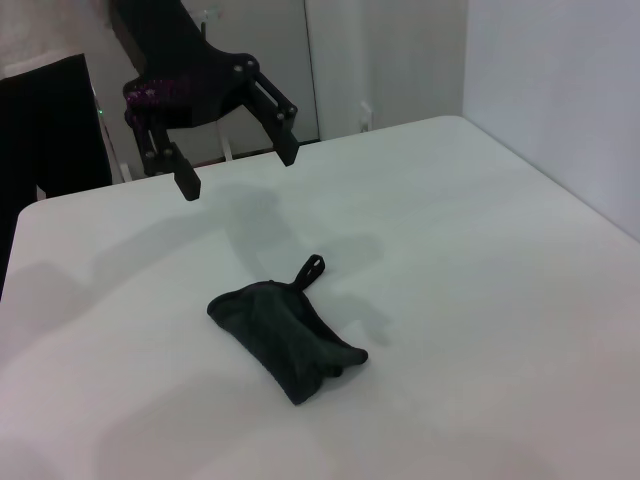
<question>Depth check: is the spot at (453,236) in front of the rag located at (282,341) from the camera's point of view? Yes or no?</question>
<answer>No</answer>
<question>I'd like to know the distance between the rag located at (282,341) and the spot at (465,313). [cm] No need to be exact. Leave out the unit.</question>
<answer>16</answer>
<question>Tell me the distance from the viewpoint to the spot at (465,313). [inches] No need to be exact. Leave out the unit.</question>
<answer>20</answer>
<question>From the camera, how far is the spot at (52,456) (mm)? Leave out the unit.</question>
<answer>427</answer>
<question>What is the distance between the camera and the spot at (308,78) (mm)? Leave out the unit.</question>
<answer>1883</answer>
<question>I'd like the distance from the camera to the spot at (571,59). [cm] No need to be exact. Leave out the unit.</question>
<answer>60</answer>
